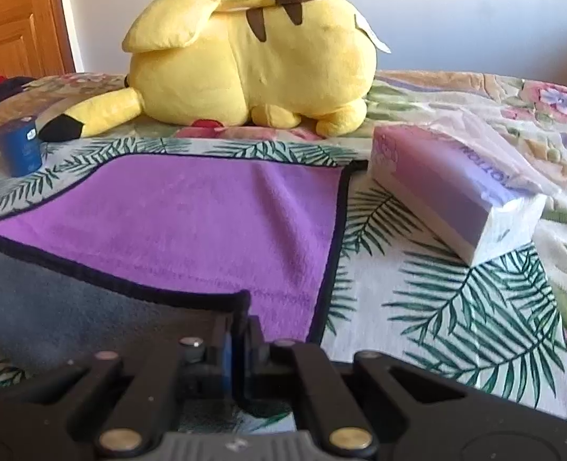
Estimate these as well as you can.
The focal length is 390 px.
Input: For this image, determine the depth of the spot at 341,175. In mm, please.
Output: 379 millimeters
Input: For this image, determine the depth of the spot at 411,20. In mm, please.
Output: 1281 millimeters
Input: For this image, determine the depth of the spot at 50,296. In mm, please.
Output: 163 millimeters
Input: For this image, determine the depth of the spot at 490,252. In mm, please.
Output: 277 millimeters
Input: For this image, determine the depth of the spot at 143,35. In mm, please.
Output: 481 millimeters
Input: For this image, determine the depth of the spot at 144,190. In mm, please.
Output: 369 millimeters
